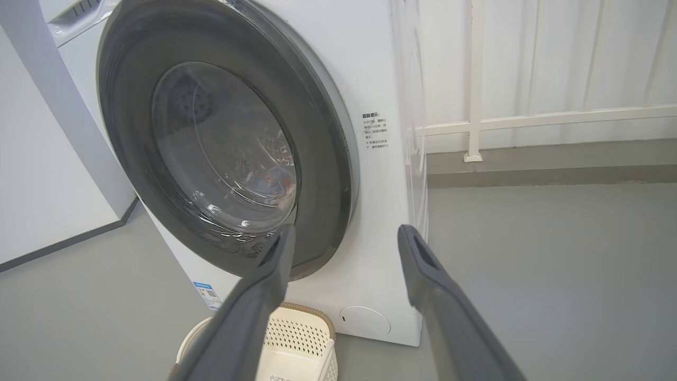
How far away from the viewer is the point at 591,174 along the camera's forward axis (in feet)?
2.967

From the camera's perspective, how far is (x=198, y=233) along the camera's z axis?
0.496 m

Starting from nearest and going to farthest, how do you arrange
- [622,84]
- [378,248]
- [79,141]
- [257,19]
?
[257,19]
[378,248]
[622,84]
[79,141]

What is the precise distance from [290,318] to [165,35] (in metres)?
0.515

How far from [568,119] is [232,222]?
1213 mm

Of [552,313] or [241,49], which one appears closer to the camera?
[241,49]

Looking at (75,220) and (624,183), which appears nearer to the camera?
(624,183)

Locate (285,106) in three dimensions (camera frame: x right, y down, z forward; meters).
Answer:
(-0.060, -0.097, 0.303)

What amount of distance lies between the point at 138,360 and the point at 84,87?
0.637 meters

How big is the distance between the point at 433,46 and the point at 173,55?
936 mm

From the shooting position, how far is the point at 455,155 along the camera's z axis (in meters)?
1.143

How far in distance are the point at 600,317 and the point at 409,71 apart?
602mm

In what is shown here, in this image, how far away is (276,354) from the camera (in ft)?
1.861

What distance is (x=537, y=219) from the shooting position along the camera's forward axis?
0.801 metres

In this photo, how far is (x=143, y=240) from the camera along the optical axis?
1217 millimetres

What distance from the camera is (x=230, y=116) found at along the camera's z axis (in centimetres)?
45.9

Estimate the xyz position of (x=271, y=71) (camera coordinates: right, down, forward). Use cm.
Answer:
(-7.4, -13.1, 28.8)

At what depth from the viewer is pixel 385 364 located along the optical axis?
496 mm

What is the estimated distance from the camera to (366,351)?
0.526 meters

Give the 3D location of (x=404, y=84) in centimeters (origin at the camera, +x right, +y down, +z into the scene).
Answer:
(8.0, -12.4, 30.7)

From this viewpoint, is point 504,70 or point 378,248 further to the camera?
point 504,70

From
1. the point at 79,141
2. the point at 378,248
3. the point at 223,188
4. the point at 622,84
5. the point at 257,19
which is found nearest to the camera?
the point at 257,19

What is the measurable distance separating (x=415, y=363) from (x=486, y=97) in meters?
0.984
